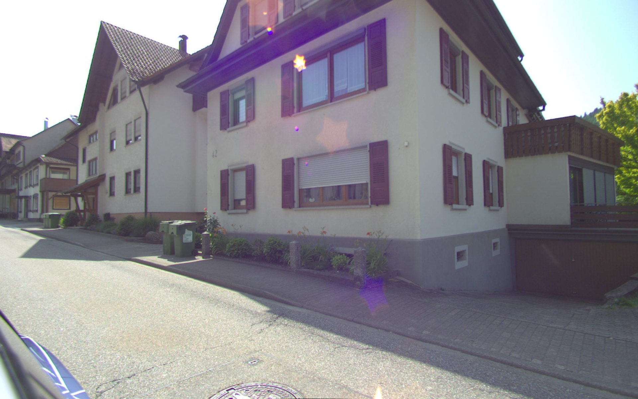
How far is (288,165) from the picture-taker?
10068 mm

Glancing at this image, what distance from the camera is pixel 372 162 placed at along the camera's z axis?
26.4ft

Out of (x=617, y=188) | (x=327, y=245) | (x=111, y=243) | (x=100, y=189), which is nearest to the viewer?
(x=327, y=245)

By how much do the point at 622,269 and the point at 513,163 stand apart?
4805 millimetres

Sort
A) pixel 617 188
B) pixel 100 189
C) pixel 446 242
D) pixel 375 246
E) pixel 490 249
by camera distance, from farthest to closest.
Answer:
pixel 100 189
pixel 617 188
pixel 490 249
pixel 446 242
pixel 375 246

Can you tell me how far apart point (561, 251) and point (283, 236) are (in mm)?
10196

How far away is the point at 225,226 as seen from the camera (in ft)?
40.5

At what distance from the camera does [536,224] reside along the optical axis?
41.1 ft

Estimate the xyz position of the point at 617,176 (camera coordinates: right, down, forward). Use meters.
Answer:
(14.43, -1.04, 15.77)

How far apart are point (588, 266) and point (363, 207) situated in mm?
9219

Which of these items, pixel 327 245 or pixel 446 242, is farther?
pixel 327 245

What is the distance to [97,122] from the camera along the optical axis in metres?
22.6

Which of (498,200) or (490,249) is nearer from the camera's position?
(490,249)

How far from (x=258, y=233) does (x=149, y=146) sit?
10008 millimetres

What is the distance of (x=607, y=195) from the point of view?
1466 centimetres

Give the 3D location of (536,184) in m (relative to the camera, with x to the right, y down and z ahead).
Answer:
(8.41, -0.53, 12.55)

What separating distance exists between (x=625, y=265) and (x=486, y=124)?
21.0 feet

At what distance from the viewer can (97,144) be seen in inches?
878

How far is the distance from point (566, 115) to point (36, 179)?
44.3 metres

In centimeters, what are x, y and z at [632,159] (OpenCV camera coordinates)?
(1842, -221, 1917)

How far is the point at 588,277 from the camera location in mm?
11550

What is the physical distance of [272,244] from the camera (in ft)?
28.4

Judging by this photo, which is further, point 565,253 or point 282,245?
point 565,253
